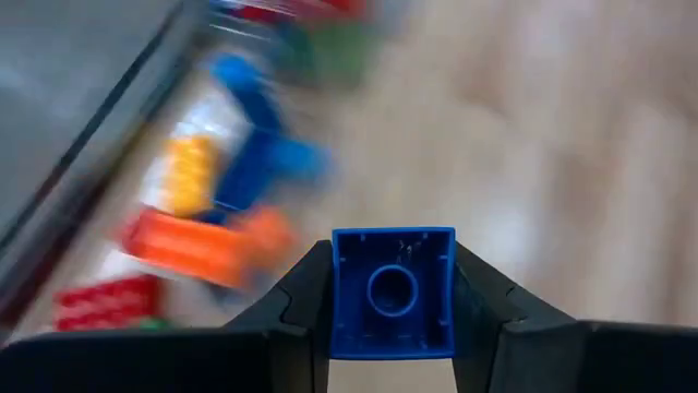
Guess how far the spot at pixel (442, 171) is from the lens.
24.8 centimeters
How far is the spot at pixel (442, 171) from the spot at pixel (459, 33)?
13.0 centimeters
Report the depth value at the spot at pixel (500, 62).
27.4 centimeters
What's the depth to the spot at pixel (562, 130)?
24.3 centimeters
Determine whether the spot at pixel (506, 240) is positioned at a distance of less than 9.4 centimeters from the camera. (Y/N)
N
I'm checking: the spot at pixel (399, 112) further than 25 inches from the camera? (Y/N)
N
